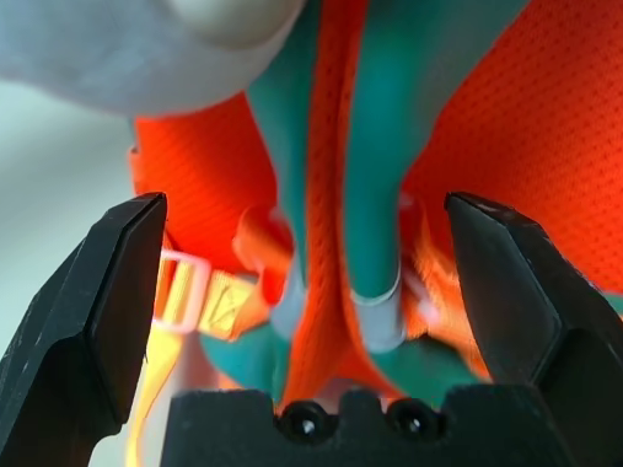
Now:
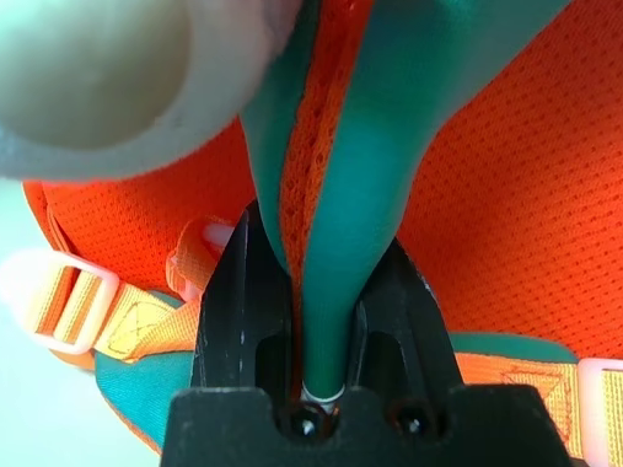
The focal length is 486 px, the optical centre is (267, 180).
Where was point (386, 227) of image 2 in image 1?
moved
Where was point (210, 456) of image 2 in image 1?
on the gripper
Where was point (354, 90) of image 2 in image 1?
moved
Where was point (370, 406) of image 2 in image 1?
on the gripper
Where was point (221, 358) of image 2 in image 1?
moved
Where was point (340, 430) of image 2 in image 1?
on the gripper
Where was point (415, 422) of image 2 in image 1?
on the gripper
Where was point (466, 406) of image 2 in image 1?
on the gripper
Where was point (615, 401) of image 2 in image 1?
out of view
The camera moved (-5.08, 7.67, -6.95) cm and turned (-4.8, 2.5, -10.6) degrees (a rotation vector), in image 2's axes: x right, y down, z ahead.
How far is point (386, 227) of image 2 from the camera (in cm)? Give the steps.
Match in image 1: it moved, so can't triangulate
Depth ≈ 8.3 cm
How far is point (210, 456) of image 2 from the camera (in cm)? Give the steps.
Match in image 1: it moves with the camera, so can't triangulate
Depth ≈ 6.0 cm
